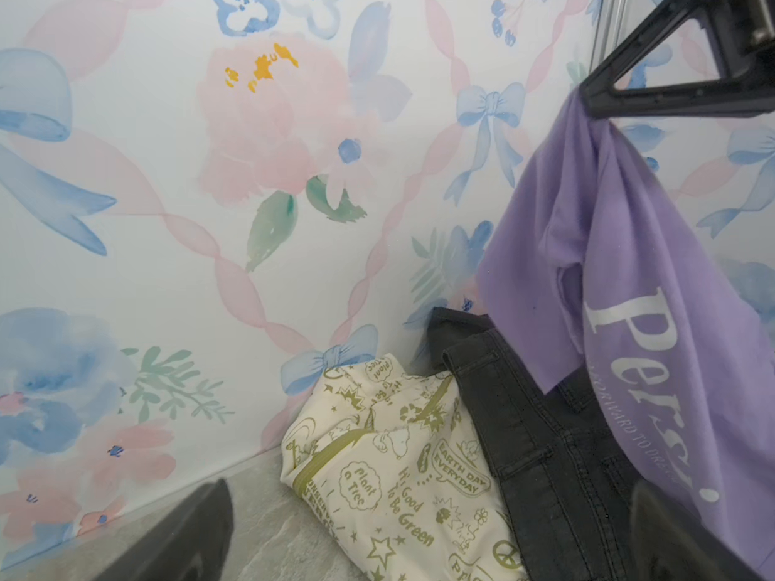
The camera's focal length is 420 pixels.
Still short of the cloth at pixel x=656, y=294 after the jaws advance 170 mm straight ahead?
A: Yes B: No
B
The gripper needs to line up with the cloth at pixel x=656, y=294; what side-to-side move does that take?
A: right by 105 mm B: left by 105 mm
A
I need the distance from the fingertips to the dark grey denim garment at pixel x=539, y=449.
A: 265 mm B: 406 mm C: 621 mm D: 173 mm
B
